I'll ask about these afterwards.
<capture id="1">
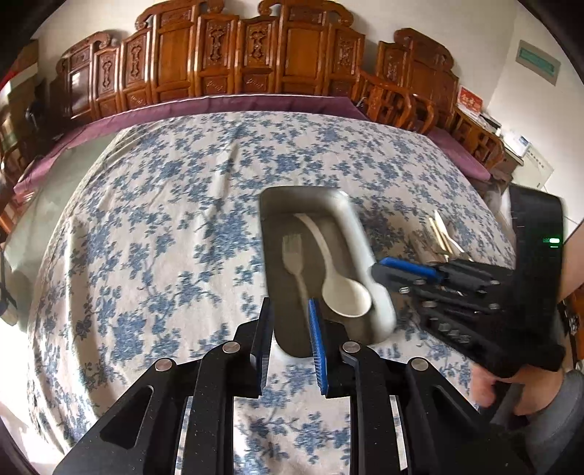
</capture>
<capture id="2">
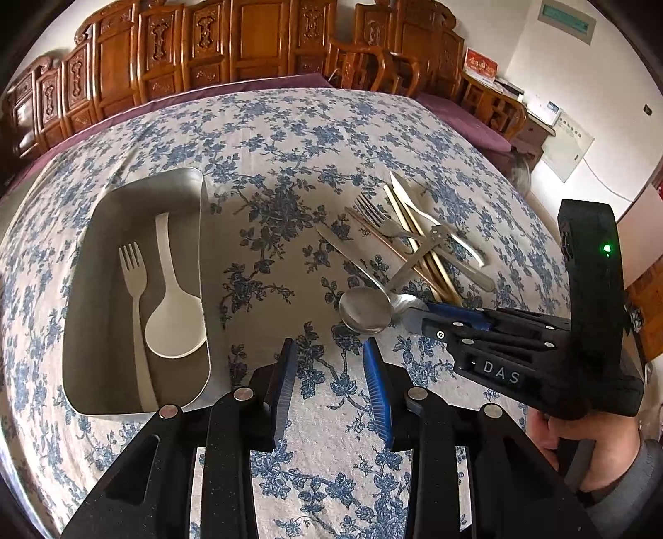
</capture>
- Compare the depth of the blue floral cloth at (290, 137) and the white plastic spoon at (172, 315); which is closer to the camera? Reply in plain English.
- Going with the white plastic spoon.
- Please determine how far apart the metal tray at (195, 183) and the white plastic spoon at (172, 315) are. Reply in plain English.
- Close to 128 millimetres.
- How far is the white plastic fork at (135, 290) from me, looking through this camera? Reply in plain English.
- Estimated at 179 millimetres.
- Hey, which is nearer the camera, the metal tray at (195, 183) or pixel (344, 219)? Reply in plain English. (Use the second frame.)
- Closer: the metal tray at (195, 183)
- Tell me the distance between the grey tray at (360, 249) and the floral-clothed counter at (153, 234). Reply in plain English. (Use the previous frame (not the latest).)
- Approximately 287 millimetres.
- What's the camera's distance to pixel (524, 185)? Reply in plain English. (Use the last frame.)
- That's 1292 millimetres.
